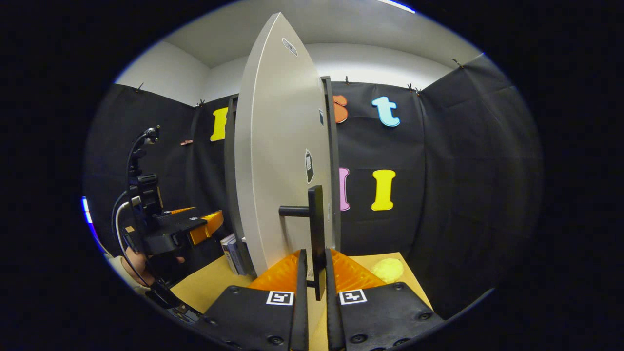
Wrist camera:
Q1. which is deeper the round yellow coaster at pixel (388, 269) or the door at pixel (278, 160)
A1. The round yellow coaster

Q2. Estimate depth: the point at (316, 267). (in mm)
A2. 112 mm

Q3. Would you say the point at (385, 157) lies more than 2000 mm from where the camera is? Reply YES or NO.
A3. NO

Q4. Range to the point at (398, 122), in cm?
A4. 78.5 cm

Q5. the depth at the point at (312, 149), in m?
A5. 0.240 m

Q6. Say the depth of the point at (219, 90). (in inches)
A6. 34.8 in

